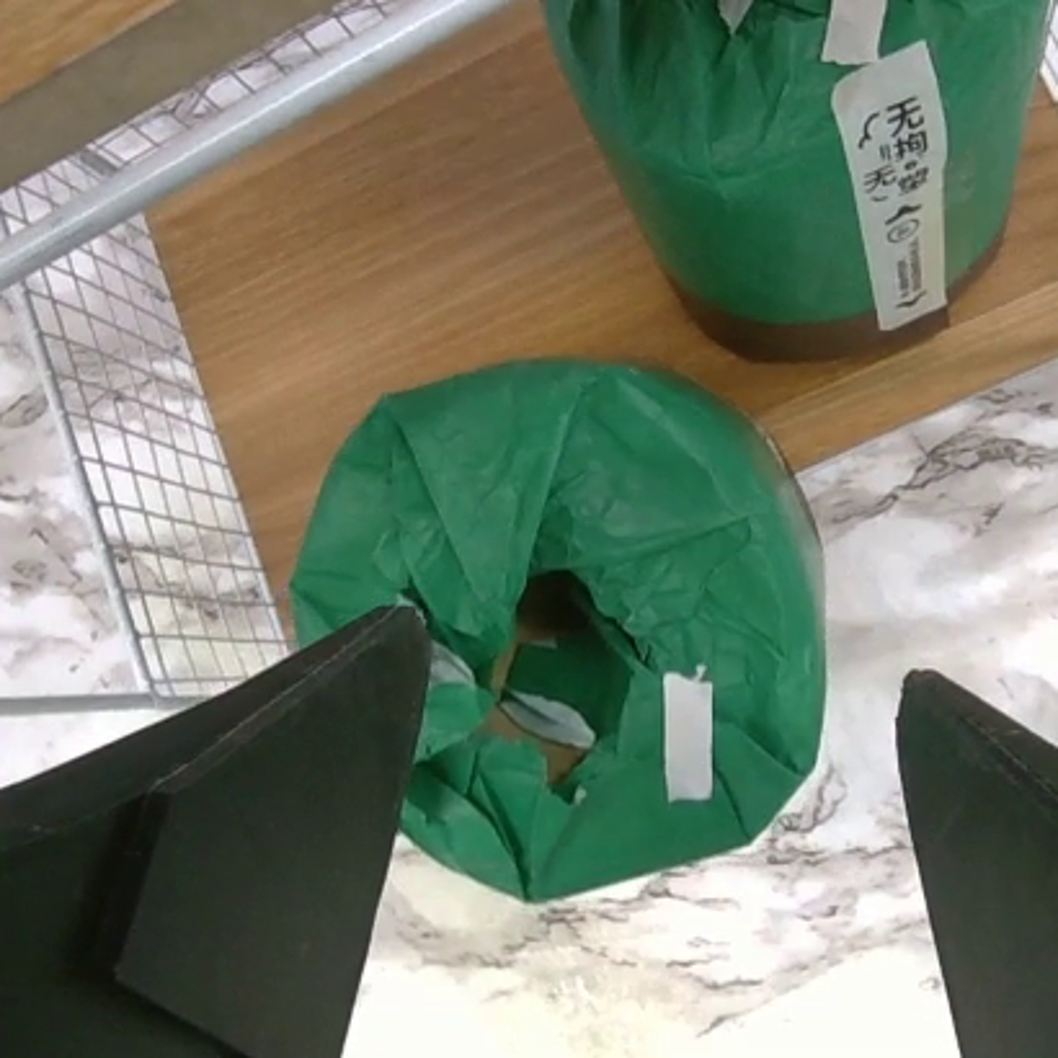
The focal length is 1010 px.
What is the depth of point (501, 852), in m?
0.21
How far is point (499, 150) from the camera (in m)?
0.33
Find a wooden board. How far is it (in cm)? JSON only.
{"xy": [439, 228], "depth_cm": 33.3}
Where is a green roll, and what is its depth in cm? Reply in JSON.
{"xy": [605, 478], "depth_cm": 19.0}
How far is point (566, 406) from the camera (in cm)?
18.9
